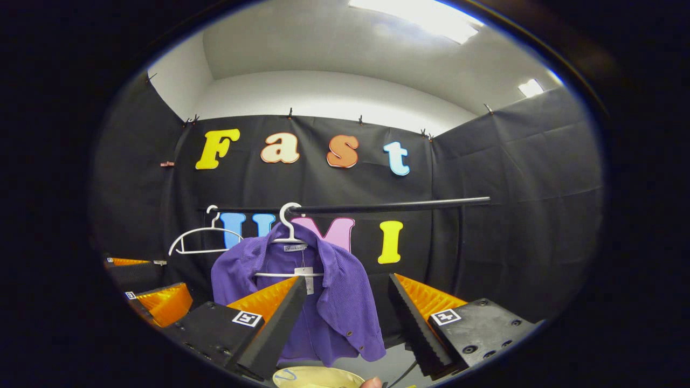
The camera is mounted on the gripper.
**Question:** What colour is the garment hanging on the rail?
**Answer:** The hanging garment is purple.

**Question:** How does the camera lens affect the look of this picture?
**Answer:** It gives a wide, curved fisheye view with black around the edges.

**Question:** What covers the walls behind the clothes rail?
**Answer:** Dark fabric hangs over the walls behind the rail.

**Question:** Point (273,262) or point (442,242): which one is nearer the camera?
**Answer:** Point (273,262)

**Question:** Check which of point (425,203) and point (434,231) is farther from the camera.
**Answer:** Point (434,231)

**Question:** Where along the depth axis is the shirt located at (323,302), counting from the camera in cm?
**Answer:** 30.0cm

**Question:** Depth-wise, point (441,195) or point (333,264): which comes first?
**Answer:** Point (333,264)

